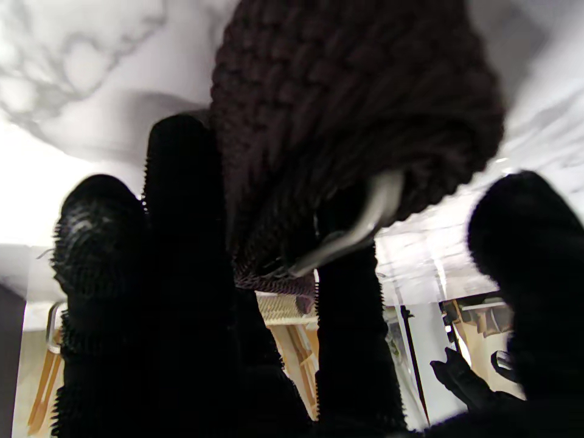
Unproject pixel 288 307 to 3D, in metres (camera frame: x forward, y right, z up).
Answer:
(0.408, -0.005, -0.109)

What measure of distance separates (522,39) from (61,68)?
0.099 metres

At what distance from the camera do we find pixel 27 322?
1.092ft

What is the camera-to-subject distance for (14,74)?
0.205 feet

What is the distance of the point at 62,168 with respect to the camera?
0.311 feet

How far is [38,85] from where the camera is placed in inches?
2.60

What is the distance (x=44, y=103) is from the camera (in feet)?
0.233

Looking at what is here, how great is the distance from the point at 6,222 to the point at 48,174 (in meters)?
0.046

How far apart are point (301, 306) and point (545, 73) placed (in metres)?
0.360

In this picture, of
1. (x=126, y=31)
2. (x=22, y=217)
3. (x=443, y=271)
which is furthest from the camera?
(x=443, y=271)

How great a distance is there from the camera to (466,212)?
7.78 inches

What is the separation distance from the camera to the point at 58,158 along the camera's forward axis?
9.0 centimetres

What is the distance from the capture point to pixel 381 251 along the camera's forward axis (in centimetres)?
26.4

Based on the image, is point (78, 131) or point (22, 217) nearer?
point (78, 131)

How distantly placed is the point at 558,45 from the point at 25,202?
16.2 cm

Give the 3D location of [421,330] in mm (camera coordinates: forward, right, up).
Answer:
(1742, 660, -569)

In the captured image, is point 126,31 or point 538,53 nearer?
point 126,31

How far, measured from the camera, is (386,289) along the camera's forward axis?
0.529 meters

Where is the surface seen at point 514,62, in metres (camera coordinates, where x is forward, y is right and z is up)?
(0.085, 0.054, 0.038)

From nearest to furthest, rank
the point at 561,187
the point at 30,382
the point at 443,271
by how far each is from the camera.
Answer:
the point at 561,187 < the point at 443,271 < the point at 30,382
